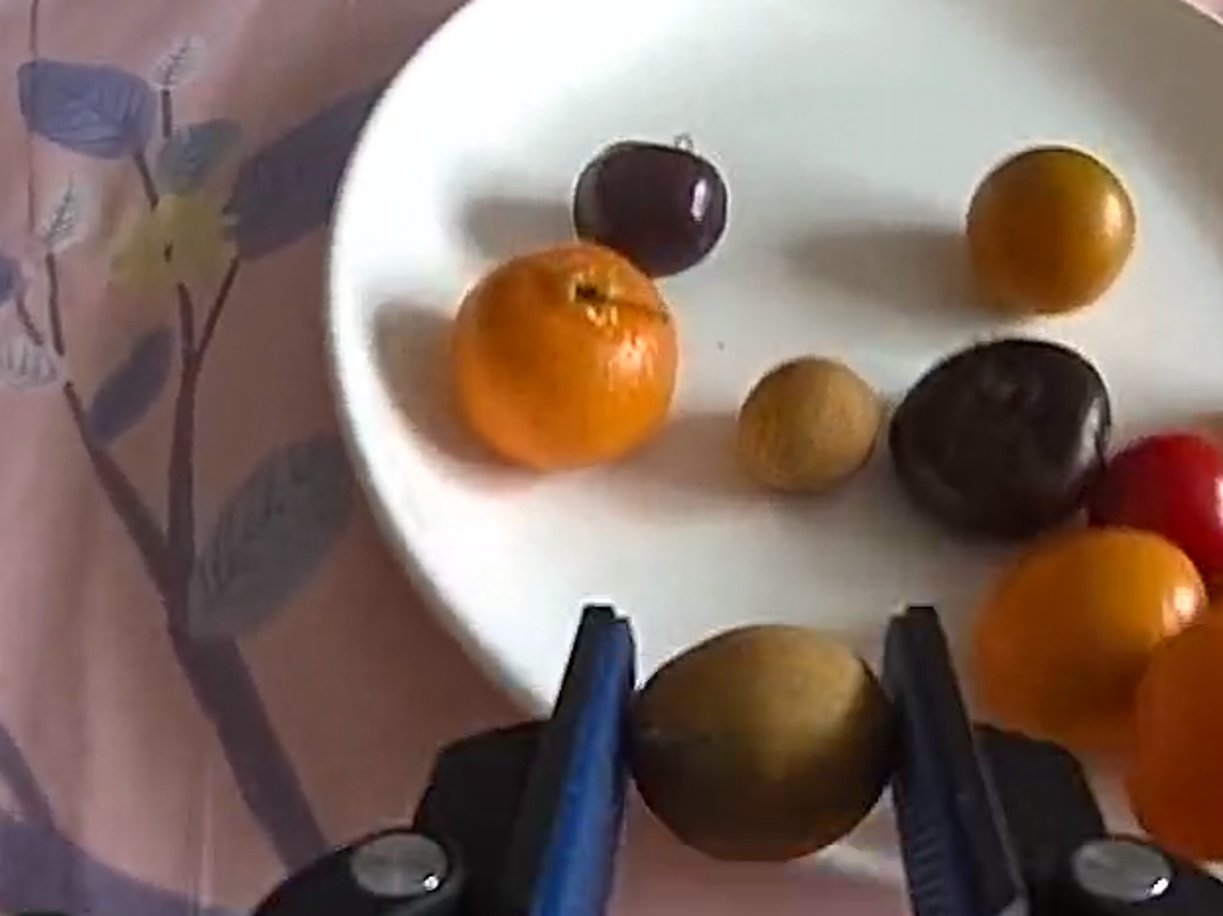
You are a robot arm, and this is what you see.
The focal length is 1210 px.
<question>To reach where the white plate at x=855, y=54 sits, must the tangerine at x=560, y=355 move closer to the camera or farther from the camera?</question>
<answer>Farther.</answer>
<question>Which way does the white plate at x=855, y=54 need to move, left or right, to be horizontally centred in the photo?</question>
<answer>Left.</answer>
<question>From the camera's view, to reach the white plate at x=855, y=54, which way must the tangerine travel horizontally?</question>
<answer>Right.</answer>
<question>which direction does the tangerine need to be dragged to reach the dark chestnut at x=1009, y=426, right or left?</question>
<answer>Right.</answer>
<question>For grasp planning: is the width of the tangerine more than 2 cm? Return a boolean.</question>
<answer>True</answer>
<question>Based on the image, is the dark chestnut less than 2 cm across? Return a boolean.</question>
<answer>False</answer>
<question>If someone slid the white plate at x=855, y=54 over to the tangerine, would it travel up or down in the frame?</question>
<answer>Down.</answer>
